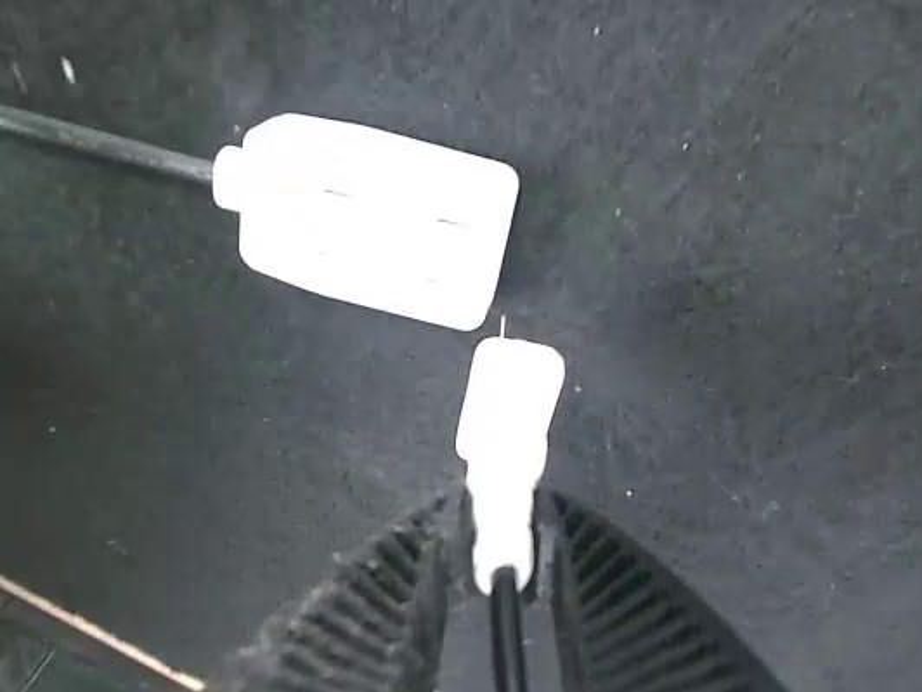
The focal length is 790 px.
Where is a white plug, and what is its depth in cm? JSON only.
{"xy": [359, 215], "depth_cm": 14.5}
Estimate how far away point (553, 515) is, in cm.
11.8
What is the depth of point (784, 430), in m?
0.182
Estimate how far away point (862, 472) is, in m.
0.187
